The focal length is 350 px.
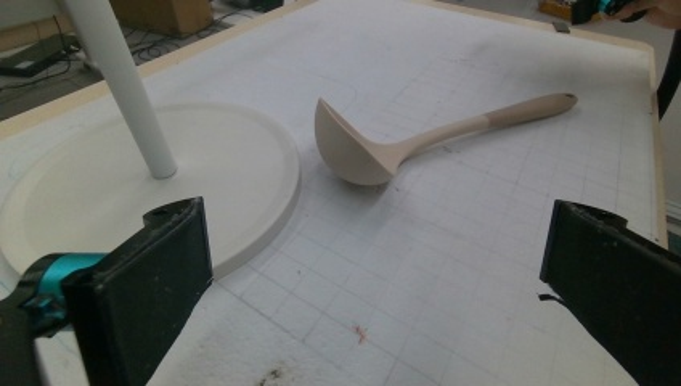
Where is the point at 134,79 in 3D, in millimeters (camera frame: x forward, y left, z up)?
(212, 126, 69)

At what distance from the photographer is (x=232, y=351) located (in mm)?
179

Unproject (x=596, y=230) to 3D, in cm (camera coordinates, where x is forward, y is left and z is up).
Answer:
(7.5, -5.6, -0.8)

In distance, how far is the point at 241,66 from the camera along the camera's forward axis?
44.2 centimetres

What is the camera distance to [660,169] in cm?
30.7

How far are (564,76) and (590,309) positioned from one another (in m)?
0.481

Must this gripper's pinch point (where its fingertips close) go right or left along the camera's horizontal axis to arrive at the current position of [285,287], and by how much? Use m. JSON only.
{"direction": "left", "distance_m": 0.043}

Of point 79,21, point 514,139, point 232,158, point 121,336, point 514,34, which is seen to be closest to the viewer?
point 121,336

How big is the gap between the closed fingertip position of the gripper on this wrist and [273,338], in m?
0.111

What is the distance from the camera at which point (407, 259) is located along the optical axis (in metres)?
0.226

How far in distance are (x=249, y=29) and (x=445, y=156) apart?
397mm

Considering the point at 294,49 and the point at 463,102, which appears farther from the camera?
the point at 294,49

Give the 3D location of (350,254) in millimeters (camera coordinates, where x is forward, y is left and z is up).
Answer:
(227, -8, -41)

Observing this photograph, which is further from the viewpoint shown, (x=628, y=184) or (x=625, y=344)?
(x=628, y=184)

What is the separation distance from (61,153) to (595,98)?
1.802ft

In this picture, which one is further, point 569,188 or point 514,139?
point 514,139

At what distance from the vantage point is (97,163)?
27.2cm

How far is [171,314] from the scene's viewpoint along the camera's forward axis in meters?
0.071

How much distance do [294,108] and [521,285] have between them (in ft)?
0.871

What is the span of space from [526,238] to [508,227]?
14 mm

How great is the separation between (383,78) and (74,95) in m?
0.350

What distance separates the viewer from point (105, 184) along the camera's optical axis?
25.5cm

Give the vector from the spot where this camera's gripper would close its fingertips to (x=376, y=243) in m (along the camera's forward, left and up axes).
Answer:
(0.123, -0.015, -0.028)

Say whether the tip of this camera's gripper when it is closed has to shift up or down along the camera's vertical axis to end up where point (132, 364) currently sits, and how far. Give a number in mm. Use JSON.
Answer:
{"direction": "down", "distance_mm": 23}

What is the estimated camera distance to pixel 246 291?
0.673 feet

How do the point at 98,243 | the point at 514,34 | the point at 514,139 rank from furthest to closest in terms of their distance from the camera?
the point at 514,34, the point at 514,139, the point at 98,243

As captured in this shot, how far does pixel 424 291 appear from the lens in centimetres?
20.9
